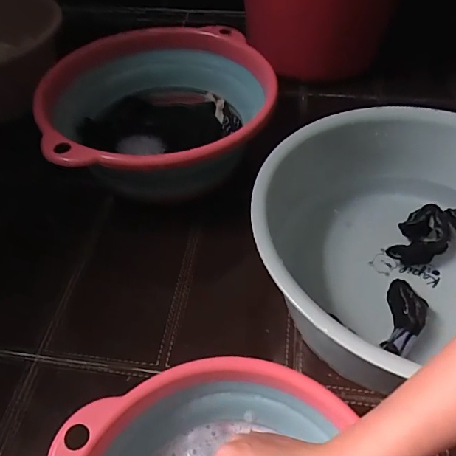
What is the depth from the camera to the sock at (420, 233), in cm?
56.7
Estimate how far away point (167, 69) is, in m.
0.62
